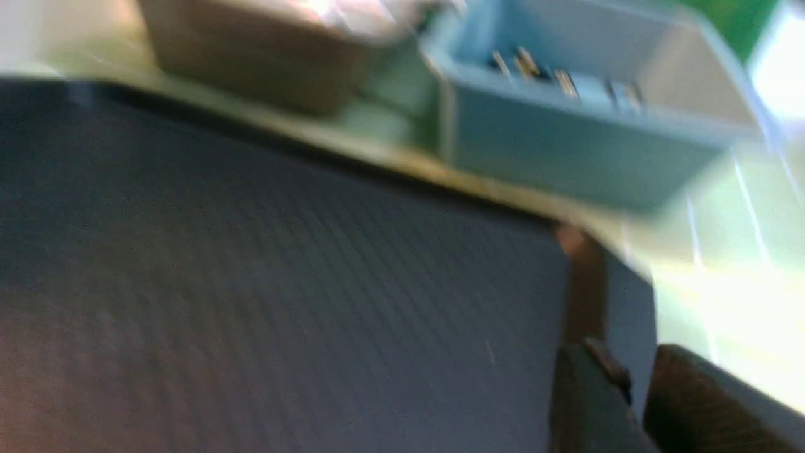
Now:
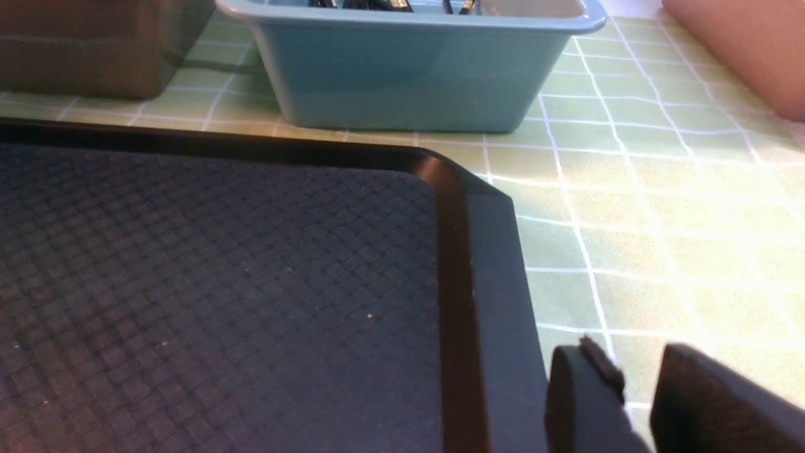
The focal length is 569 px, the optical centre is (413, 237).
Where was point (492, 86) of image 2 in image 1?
[645, 170]
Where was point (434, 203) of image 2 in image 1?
[567, 268]
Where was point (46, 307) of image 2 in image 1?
[222, 280]
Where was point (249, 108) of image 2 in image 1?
[409, 144]
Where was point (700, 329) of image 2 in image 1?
out of view
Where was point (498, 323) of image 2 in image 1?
hidden
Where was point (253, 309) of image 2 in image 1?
[390, 325]
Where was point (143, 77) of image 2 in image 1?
[326, 100]
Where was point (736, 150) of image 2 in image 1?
out of view
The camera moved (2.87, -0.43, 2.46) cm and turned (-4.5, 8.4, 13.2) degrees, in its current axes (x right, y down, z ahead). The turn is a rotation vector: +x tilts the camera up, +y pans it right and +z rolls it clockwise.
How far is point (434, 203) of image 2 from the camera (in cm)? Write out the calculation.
Same point in image 1: (567, 268)
Lens distortion: small
Corrected for the turn = (567, 268) rotated by (4.5, -8.4, -13.2) degrees = (479, 198)
Shift in x = 479 − 434 = 45 px
Pixels from centre = 479 − 413 = 66 px
Depth = (focal length × move right − pixels from centre × move ahead) ÷ shift = (569 × 2.87 − 66 × 2.46) ÷ 45 = (1633.03 − 162.36) ÷ 45 = 1470.67 ÷ 45 = 32.7 cm
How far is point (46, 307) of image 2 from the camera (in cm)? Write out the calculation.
Same point in image 1: (222, 280)
Lens distortion: small
Corrected for the turn = (222, 280) rotated by (4.5, -8.4, -13.2) degrees = (137, 292)
Shift in x = 137 − 46 = 91 px
Pixels from centre = 137 − 413 = -276 px
Depth = (focal length × move right − pixels from centre × move ahead) ÷ shift = (569 × 2.87 − (-276) × 2.46) ÷ 91 = (1633.03 − (-678.96)) ÷ 91 = 2311.99 ÷ 91 = 25.4 cm
